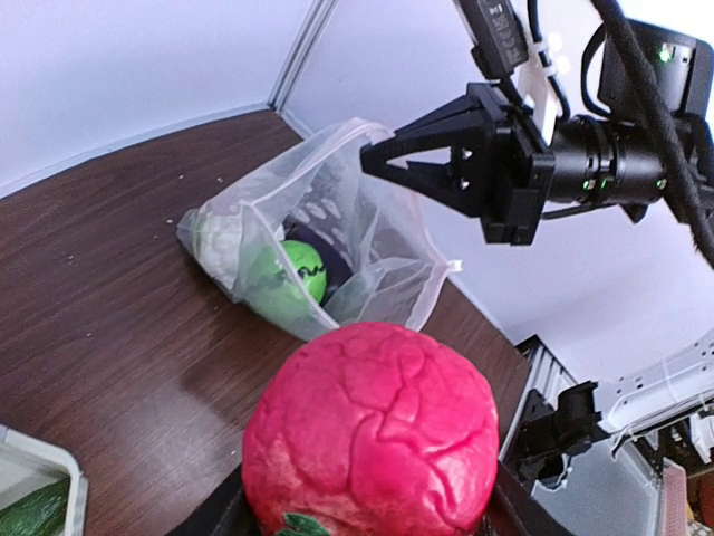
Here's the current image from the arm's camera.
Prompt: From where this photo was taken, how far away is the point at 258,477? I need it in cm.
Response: Around 6.6 cm

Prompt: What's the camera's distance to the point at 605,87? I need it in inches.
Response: Around 7.0 in

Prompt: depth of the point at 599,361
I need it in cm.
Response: Around 62.3 cm

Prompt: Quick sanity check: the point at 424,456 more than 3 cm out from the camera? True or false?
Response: True

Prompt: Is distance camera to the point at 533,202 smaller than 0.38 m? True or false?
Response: True

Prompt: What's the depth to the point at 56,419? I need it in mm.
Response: Around 250 mm

